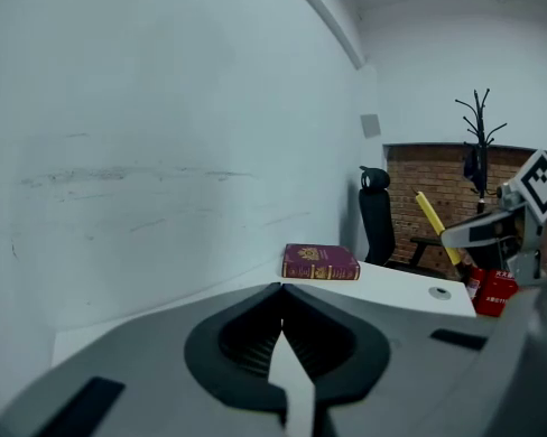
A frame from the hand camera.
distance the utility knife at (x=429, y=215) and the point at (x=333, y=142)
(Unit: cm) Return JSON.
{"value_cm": 77.9}

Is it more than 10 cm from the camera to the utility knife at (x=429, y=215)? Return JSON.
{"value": true}

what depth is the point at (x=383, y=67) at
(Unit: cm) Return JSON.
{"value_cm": 107.4}

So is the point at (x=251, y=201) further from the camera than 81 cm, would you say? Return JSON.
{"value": false}

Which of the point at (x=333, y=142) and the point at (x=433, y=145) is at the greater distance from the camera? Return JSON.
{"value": "point at (x=433, y=145)"}

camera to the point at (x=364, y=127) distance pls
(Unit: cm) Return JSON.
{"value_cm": 128.6}

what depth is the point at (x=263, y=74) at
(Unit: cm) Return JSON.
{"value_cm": 43.6}

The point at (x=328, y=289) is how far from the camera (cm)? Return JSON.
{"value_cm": 42.9}

